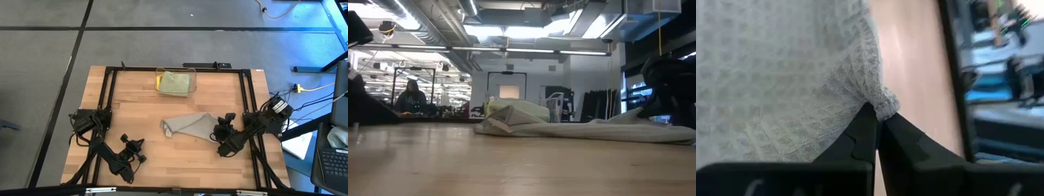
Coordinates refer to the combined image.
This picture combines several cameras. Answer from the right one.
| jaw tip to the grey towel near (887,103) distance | 13 millimeters |
